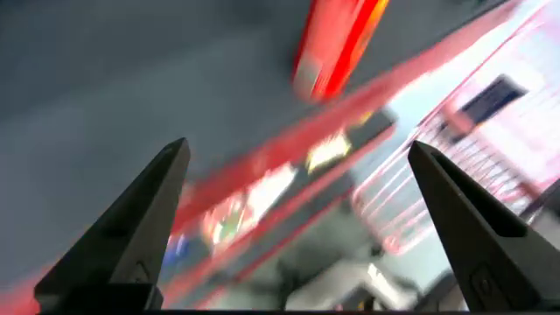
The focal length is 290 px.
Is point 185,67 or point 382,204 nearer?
point 185,67

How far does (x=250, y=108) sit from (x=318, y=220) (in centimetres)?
94.1

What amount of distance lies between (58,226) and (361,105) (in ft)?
1.07

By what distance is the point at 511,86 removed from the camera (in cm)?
59.0

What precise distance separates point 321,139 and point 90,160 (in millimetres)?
235

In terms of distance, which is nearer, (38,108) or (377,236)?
(38,108)

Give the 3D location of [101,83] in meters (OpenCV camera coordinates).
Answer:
(-0.183, -0.084, 0.299)

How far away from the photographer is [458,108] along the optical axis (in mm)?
686

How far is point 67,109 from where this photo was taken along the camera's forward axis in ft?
0.92

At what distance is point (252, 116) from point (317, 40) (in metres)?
0.10

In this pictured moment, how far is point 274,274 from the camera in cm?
107.8

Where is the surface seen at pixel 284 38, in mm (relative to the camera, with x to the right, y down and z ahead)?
(9, -159, 361)

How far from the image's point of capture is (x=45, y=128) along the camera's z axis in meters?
0.27

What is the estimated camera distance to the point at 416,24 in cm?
40.9

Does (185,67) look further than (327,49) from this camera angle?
Yes

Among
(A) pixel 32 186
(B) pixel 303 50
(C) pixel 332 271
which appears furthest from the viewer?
(C) pixel 332 271

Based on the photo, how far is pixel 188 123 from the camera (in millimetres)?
289

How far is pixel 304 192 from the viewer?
0.73 m

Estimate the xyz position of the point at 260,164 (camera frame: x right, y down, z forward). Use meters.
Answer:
(-0.018, 0.001, 0.294)

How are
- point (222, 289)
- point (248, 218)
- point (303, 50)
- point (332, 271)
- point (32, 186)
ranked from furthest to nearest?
point (332, 271) > point (222, 289) > point (248, 218) > point (303, 50) > point (32, 186)

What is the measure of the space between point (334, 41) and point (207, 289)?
2.959 feet

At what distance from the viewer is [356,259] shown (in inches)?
45.79

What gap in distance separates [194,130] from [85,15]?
20.8cm
